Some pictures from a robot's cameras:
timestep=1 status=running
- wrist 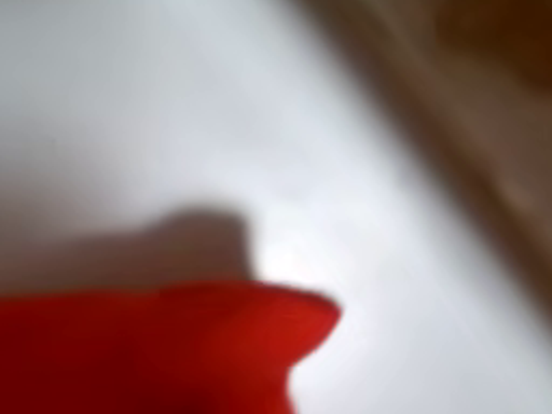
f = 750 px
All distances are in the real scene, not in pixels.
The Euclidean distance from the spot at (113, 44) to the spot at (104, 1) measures 0.7 centimeters.
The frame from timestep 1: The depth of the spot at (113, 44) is 11.9 centimeters.
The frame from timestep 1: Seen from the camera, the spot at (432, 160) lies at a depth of 13.5 centimeters.
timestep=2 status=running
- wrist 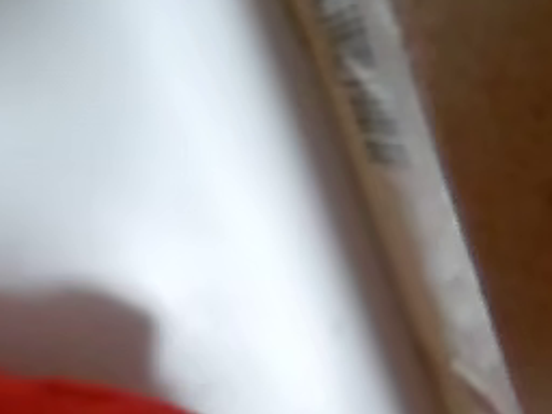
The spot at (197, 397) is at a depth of 10.9 centimeters.
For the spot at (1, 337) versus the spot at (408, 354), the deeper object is the spot at (408, 354).
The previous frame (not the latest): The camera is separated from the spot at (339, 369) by 14.0 centimeters.
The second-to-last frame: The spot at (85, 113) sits 12.1 centimeters from the camera.
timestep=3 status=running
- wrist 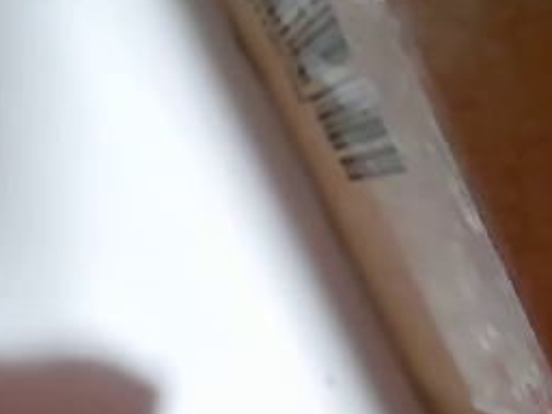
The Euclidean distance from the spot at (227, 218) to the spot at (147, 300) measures 1.4 centimeters.
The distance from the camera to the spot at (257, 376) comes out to 9.5 centimeters.
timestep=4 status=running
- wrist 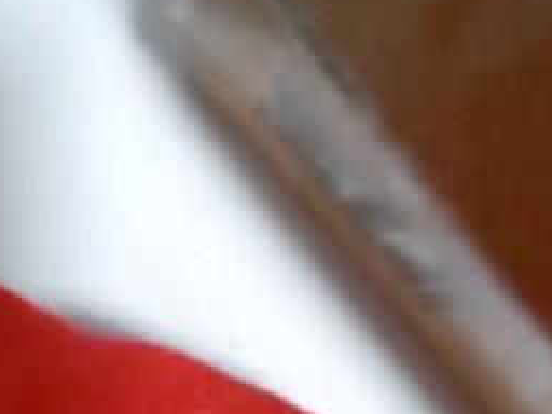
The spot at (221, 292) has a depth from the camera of 10.3 centimeters.
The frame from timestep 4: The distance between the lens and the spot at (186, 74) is 10.6 centimeters.
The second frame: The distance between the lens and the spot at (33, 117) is 9.5 centimeters.
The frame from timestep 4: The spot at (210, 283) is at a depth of 10.3 centimeters.
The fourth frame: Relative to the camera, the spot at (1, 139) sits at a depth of 9.6 centimeters.
